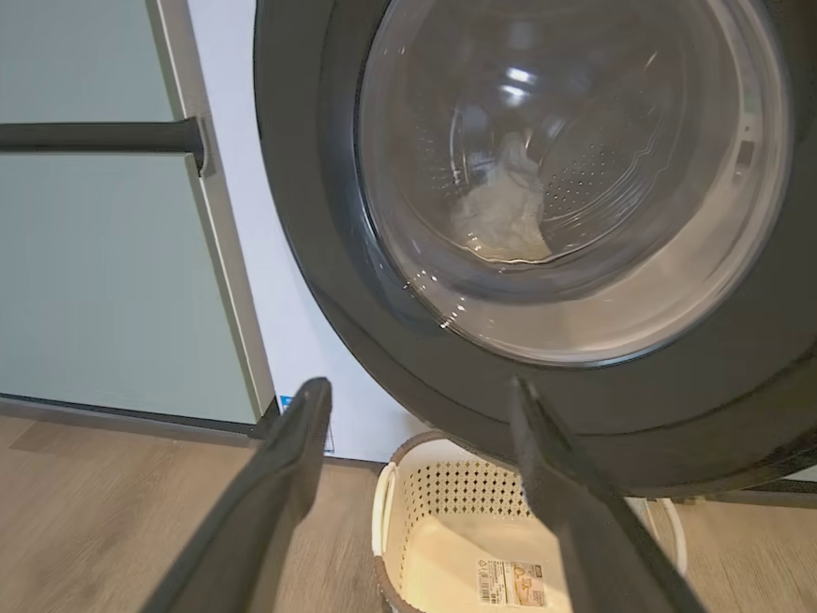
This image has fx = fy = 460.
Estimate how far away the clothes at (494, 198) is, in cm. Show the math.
Actual size ~ 8.9 cm
Opposite edges: (456, 203), (544, 193)
Size in the image = sqrt((544 - 456)**2 + (203 - 193)**2) = 89 px
Depth = focal length * actual size / size in the image = 460 * 8.9 / 89 = 46.0 cm
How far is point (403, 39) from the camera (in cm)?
37.7
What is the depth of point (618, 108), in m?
0.39
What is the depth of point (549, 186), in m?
0.45
